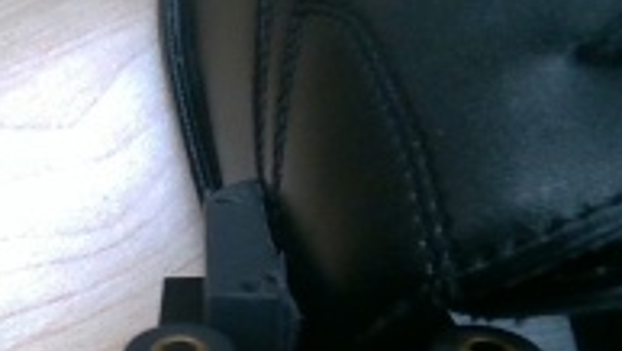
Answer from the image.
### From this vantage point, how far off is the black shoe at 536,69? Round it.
3 in

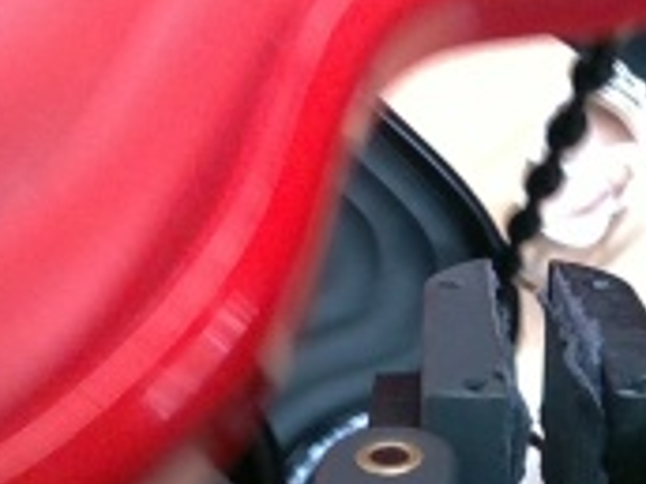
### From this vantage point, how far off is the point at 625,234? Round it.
21 in

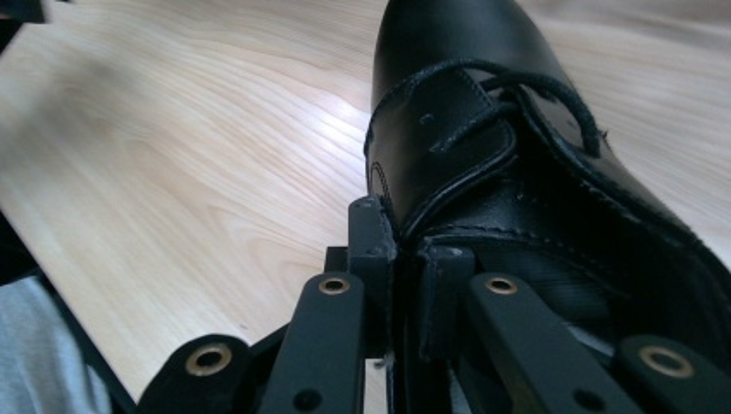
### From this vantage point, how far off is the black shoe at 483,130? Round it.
4 in

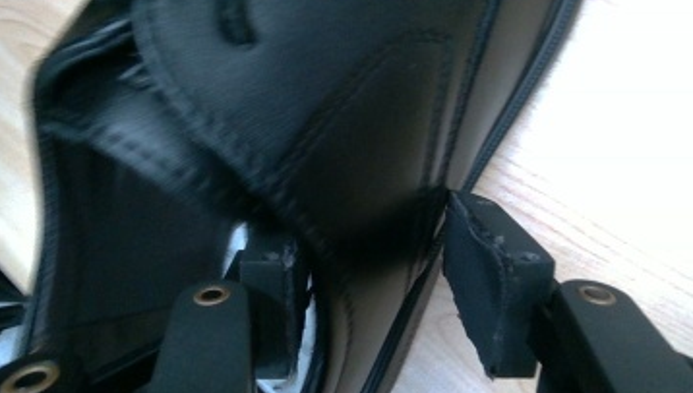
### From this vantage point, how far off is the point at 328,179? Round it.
3 in

